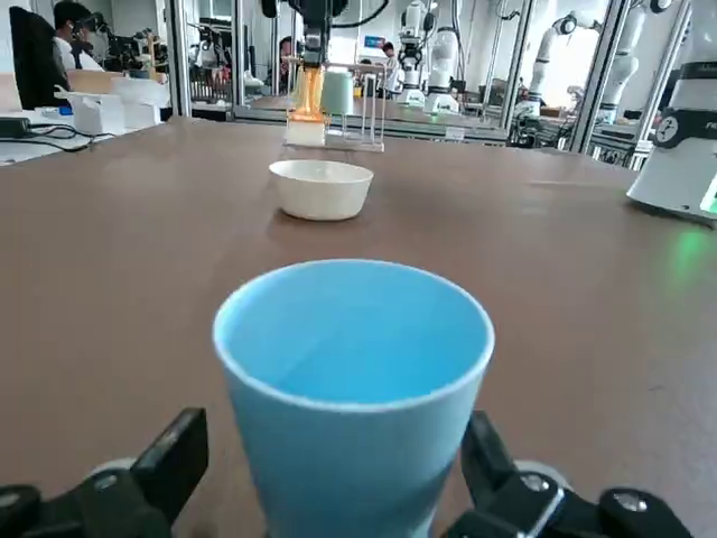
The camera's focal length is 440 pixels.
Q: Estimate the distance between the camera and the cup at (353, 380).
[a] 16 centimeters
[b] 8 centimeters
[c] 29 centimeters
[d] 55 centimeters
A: [a]
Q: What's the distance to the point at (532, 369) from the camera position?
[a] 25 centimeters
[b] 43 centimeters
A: [a]
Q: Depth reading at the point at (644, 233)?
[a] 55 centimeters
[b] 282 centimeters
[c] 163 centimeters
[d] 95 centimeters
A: [a]
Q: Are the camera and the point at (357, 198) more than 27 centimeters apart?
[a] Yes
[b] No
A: [a]
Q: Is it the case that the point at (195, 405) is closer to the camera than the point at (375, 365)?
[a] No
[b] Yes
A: [a]
